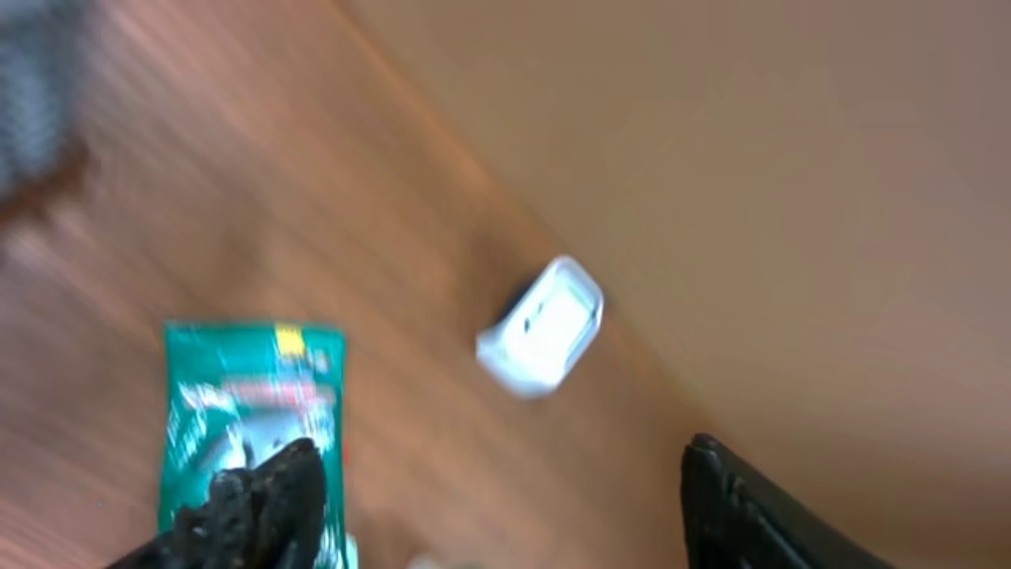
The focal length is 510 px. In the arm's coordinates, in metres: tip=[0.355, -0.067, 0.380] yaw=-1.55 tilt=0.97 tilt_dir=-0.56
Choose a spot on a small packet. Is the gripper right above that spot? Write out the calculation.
Small packet: at (255, 372)
Going straight down, the gripper lands at: (190, 445)
Gap right in the image ≈ 0.036 m
Gap up in the image ≈ 0.057 m
Image right, in the arm's axes = (cos(yaw), sin(yaw)) = (cos(-1.55), sin(-1.55)) = (0.021, -1.000)
Image up, in the arm's axes = (-sin(yaw), cos(yaw)) = (1.000, 0.021)
Move = gap right · image right + gap up · image up = 0.036 · (0.021, -1.000) + 0.057 · (1.000, 0.021) = (0.058, -0.035) m
Goal = tip + move = (0.355, -0.067) + (0.058, -0.035) = (0.413, -0.102) m
Distance to move = √(0.058² + (-0.035)²) = 0.068 m
Lined up (within 0.02 m)? 0.068 ≥ 0.02, so no
